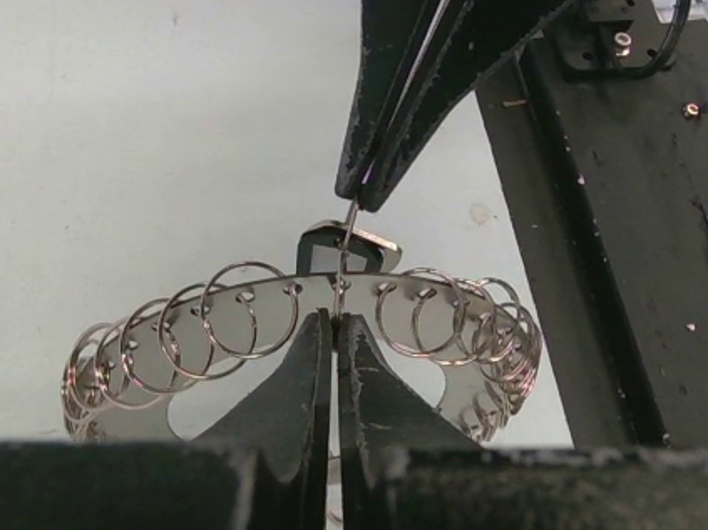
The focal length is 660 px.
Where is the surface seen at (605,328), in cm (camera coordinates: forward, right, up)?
(32.1, 12.2, -3.1)

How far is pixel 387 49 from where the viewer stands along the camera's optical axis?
11.4 centimetres

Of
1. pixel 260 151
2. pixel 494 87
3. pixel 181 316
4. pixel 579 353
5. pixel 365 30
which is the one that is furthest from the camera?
pixel 494 87

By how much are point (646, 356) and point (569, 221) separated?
0.08 meters

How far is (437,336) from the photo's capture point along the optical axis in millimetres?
165

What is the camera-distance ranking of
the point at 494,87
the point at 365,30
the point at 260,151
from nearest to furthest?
the point at 365,30, the point at 260,151, the point at 494,87

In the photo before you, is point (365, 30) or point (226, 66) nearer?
point (365, 30)

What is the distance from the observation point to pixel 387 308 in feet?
0.52

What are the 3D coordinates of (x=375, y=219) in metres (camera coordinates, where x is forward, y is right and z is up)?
(0.325, 0.011, 0.023)

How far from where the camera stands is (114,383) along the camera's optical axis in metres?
0.16

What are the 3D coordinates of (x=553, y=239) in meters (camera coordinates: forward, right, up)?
(0.340, 0.103, 0.013)

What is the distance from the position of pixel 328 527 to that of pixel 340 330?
0.05 m

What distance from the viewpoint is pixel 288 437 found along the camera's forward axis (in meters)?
0.08

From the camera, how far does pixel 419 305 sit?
16.1 cm

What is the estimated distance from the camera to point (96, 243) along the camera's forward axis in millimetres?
306

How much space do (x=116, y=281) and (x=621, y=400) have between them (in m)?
0.24

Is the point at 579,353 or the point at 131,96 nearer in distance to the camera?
the point at 579,353

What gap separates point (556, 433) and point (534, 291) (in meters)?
0.07

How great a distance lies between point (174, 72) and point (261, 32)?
0.184 feet

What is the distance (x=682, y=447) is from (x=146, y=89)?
12.40 inches

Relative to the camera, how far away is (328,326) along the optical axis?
0.14m

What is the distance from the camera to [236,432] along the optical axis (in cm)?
8.3

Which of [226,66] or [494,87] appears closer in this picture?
[226,66]
